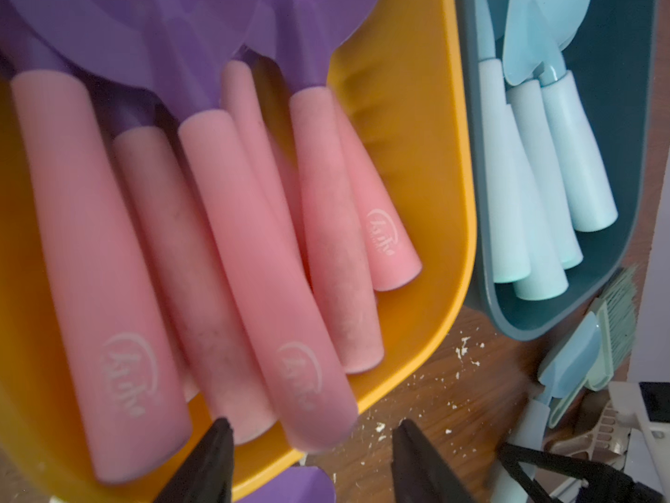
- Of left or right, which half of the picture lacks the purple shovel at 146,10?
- Right
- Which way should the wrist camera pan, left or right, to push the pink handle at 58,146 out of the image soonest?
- Right
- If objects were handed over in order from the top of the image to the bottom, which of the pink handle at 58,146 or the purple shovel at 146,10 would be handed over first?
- The purple shovel
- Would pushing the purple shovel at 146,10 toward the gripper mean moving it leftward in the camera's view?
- No
